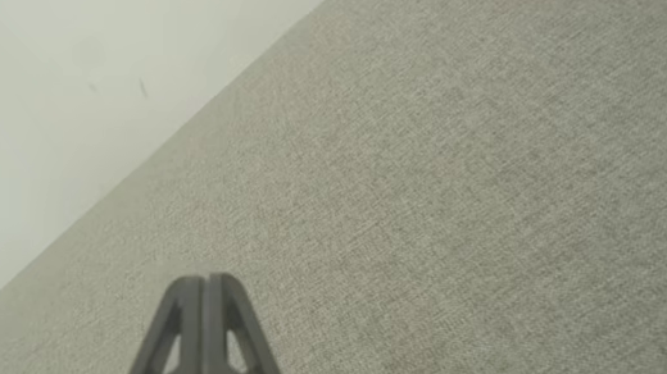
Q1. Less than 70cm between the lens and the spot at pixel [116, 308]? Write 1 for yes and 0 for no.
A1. 1

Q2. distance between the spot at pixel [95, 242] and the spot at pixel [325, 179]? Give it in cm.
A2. 18.5cm.

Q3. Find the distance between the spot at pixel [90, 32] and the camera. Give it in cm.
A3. 58.9cm.

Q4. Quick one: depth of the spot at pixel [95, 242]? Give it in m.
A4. 0.382m.

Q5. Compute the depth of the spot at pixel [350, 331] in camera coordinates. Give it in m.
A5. 0.210m.

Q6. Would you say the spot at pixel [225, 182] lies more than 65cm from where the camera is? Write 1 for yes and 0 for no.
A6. 0

